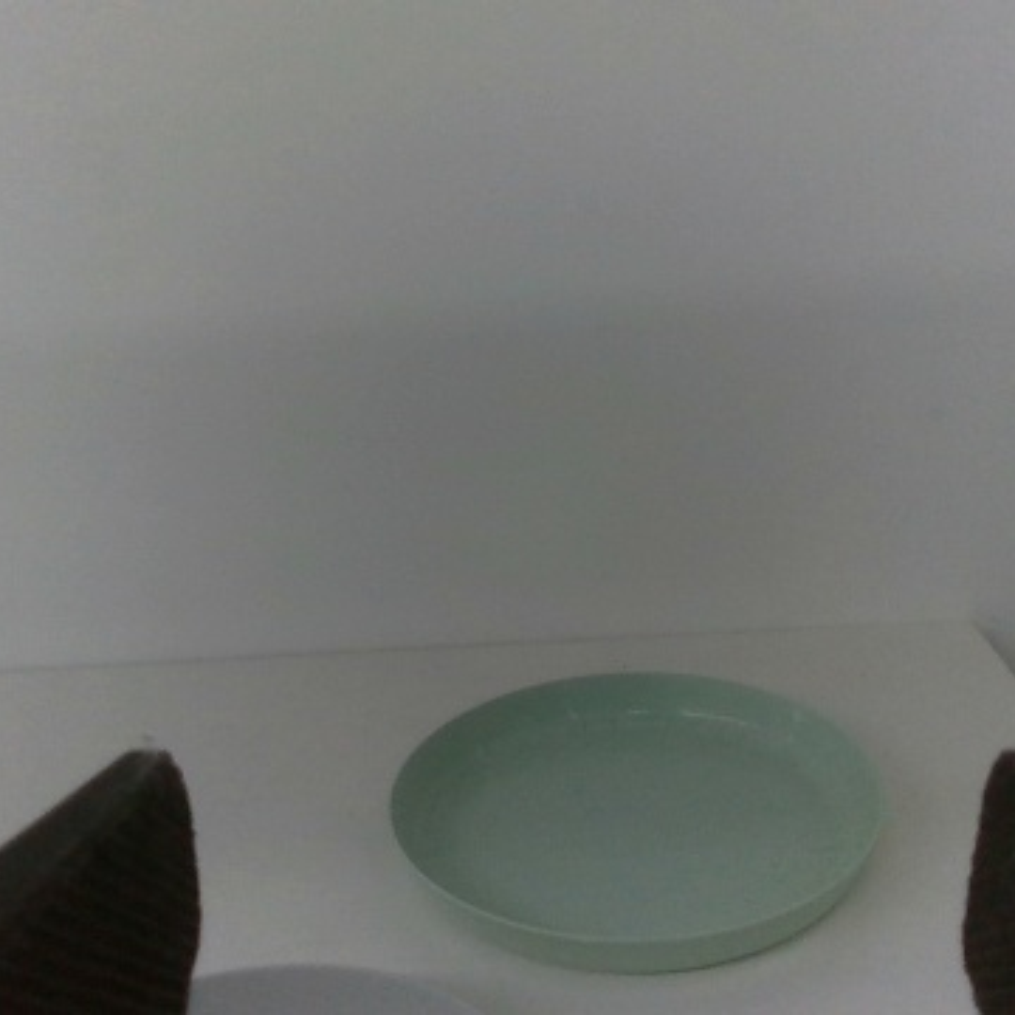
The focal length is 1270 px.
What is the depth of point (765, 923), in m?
0.41
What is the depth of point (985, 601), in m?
0.65
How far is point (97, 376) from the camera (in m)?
0.61
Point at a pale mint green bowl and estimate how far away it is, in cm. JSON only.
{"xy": [641, 807], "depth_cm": 49.9}
